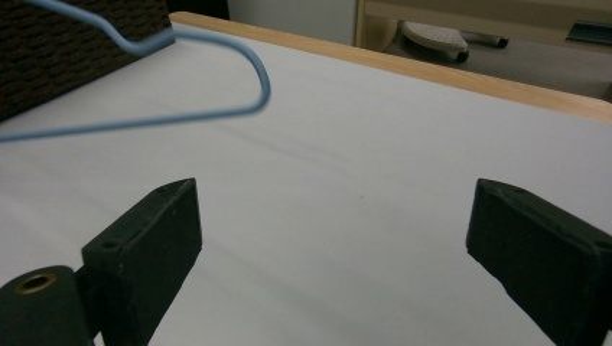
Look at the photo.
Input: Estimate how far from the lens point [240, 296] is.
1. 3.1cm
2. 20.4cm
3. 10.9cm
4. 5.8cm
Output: 2.
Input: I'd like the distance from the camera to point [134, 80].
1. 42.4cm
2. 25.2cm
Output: 1.
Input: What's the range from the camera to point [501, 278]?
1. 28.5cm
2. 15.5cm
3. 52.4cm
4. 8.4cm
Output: 4.
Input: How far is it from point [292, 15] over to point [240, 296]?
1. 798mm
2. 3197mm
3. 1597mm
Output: 3.
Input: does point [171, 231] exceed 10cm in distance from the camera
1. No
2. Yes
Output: 1.
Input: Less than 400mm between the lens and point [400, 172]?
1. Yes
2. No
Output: 1.
